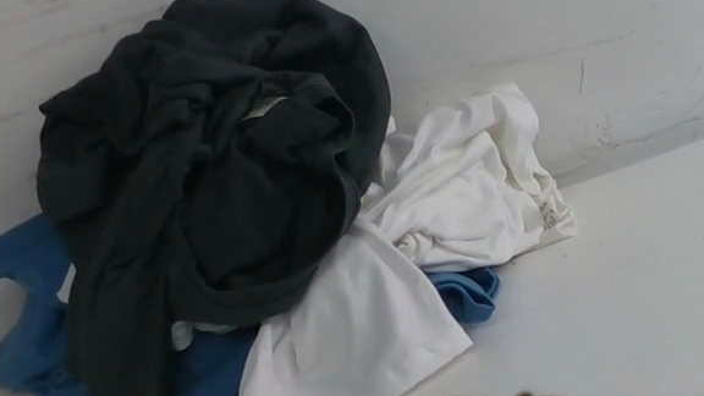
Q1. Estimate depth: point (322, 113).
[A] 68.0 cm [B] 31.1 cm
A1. A

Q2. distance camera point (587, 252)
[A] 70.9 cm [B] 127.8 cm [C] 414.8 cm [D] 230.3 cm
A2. A

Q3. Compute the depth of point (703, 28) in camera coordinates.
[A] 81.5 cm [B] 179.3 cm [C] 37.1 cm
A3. A

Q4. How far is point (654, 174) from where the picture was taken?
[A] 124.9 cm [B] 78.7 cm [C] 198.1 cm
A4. B

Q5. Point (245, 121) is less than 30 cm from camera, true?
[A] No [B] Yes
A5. A

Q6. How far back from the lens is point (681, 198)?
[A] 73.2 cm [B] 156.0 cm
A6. A

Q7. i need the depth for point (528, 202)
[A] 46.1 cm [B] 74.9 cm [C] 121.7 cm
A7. B

